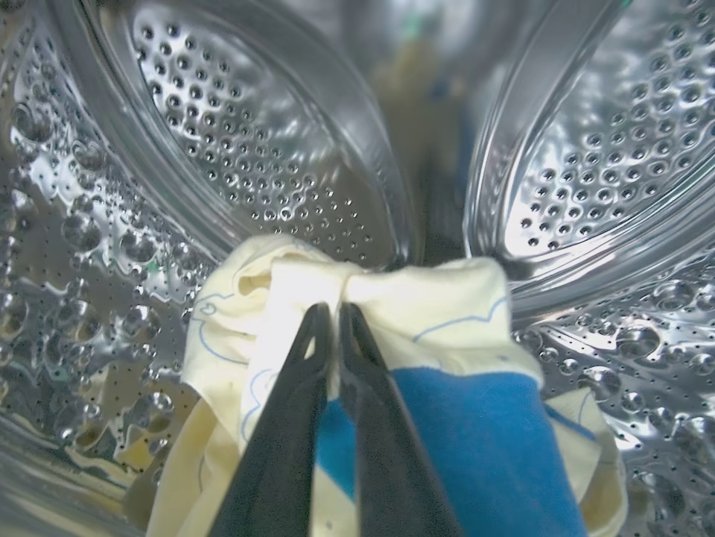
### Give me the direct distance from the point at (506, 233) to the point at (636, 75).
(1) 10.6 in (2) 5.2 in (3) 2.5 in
2

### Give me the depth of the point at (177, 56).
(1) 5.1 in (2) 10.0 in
2

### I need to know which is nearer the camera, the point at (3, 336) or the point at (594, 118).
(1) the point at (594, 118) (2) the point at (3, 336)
2

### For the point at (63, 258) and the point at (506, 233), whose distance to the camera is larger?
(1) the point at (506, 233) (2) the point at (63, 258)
1

